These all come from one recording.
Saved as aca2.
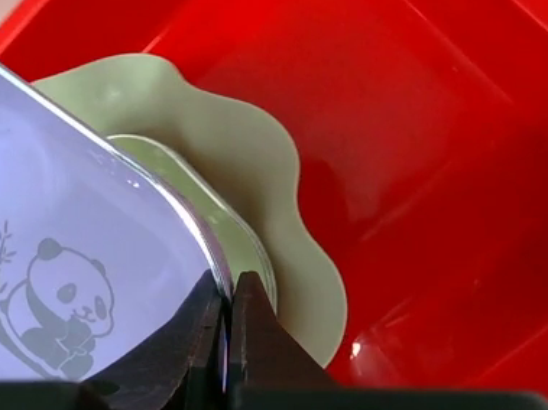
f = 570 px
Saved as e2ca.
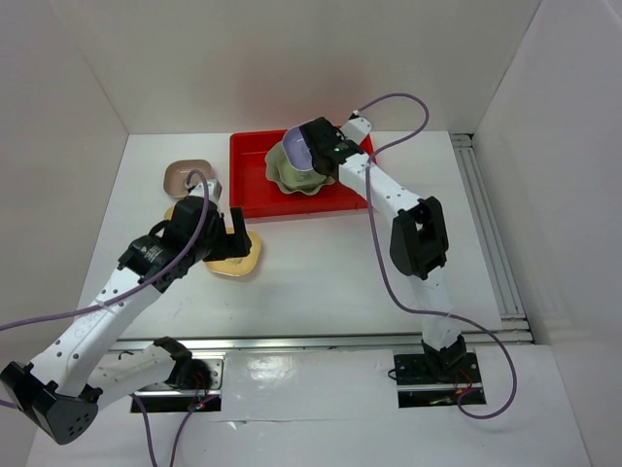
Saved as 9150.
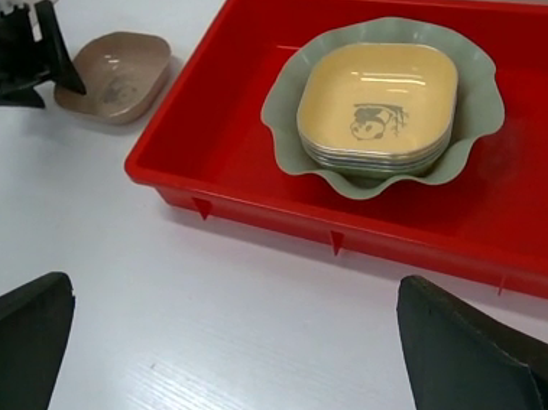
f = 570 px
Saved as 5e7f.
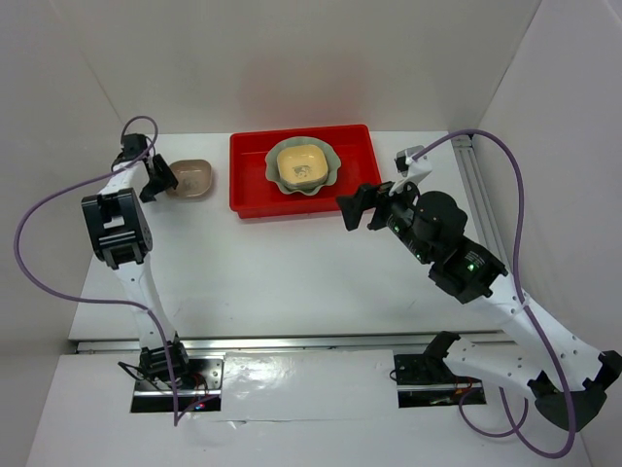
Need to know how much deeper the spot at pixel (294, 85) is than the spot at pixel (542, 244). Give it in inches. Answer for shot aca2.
1.8

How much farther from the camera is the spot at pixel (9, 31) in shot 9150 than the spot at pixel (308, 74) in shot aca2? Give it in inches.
12.7

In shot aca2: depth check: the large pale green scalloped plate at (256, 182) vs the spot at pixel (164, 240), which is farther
large pale green scalloped plate at (256, 182)

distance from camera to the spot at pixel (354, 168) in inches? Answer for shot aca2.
11.4

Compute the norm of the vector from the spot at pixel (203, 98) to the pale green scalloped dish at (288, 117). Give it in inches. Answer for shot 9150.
4.6

